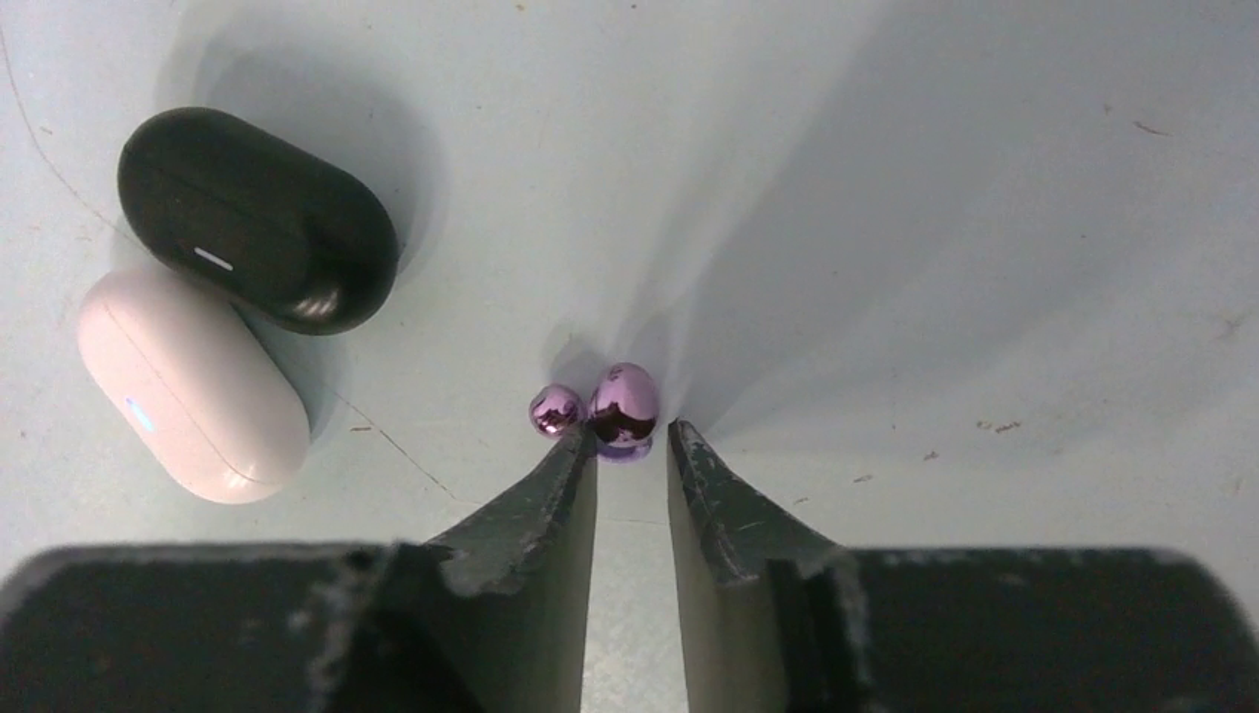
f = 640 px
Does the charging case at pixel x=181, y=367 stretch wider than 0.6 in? yes
